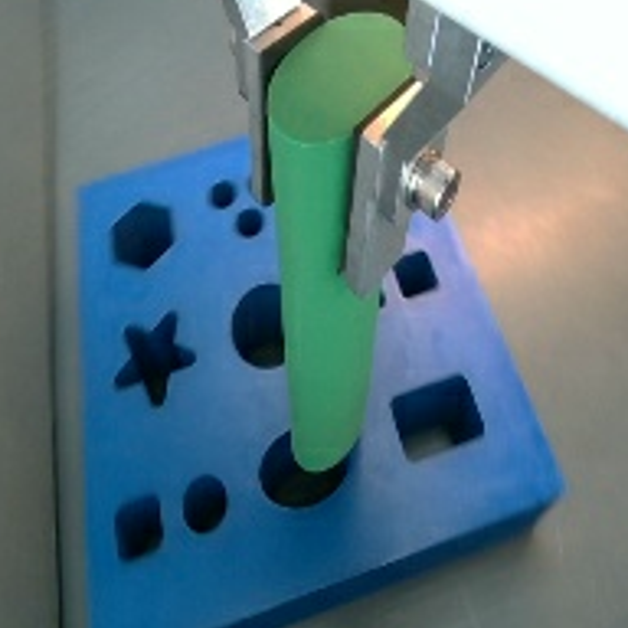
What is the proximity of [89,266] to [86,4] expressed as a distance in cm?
30.8

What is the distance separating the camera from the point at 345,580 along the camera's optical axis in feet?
0.774

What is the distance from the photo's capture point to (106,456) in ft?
0.855

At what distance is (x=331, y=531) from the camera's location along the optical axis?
0.244 m

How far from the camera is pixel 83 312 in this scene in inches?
11.72

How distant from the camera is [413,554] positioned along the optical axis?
0.242 metres

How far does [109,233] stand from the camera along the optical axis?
1.057 feet

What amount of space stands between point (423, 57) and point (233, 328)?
214 millimetres

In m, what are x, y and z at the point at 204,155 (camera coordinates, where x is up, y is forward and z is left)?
(0.082, 0.349, 0.075)

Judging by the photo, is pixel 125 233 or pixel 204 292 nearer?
pixel 204 292

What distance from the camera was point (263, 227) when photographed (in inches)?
13.18

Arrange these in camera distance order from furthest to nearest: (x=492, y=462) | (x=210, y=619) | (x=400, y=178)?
(x=492, y=462), (x=210, y=619), (x=400, y=178)

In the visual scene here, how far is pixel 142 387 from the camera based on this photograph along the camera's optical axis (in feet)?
0.908

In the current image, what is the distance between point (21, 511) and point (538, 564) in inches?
11.35

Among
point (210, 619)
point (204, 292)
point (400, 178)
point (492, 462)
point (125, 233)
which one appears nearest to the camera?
point (400, 178)

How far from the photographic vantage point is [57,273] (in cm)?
37.2

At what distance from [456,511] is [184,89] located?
1.158 feet

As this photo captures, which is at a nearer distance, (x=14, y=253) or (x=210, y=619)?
(x=210, y=619)

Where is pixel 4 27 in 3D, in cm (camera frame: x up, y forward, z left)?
(19.1, 44.0, 27.4)

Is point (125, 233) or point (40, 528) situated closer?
point (40, 528)

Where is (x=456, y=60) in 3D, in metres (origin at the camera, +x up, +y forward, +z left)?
(0.035, 0.097, -0.026)

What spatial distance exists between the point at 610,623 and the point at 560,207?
218 millimetres

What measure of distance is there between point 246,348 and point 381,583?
0.438 ft
